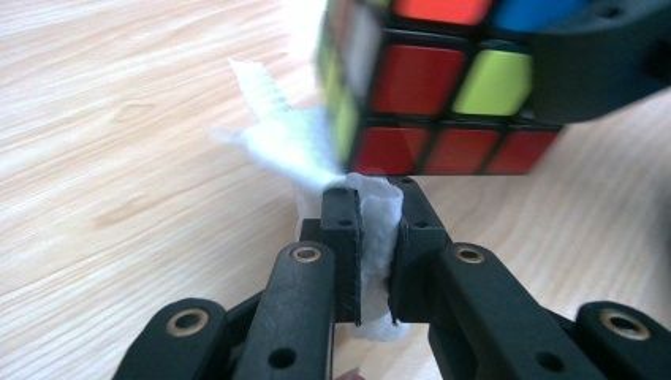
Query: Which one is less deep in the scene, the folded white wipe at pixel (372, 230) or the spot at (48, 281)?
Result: Going with the folded white wipe at pixel (372, 230).
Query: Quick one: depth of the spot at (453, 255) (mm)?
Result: I'd say 69 mm.
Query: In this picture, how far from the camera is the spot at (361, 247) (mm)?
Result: Looks like 80 mm.
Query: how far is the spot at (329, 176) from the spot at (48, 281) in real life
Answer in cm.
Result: About 11.5 cm, straight-line.
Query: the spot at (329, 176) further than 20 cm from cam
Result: No.
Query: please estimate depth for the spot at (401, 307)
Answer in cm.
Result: Maybe 7.9 cm.
